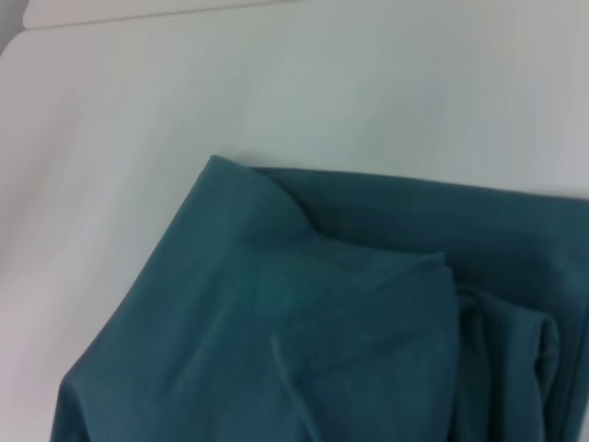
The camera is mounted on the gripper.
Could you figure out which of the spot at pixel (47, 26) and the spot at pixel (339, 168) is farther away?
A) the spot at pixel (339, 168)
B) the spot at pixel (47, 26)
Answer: B) the spot at pixel (47, 26)
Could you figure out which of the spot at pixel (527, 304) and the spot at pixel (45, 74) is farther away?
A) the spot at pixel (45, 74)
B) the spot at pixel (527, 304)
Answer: A) the spot at pixel (45, 74)
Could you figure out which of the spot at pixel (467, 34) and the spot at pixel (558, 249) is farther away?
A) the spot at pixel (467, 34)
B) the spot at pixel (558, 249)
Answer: A) the spot at pixel (467, 34)
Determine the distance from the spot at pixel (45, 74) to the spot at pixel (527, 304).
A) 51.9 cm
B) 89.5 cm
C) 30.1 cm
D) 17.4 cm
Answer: A) 51.9 cm
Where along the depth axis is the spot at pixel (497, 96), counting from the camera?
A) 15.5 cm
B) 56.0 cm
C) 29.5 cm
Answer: C) 29.5 cm
